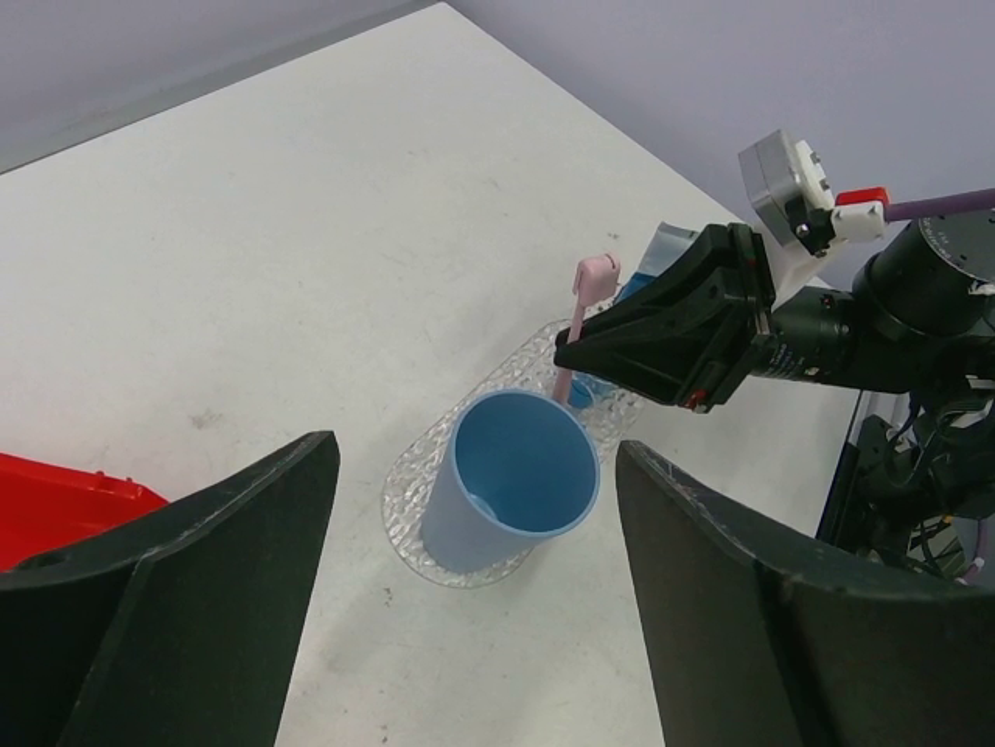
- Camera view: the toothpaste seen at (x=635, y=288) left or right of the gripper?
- The answer is right.
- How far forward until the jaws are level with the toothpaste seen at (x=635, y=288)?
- Around 0.220m to go.
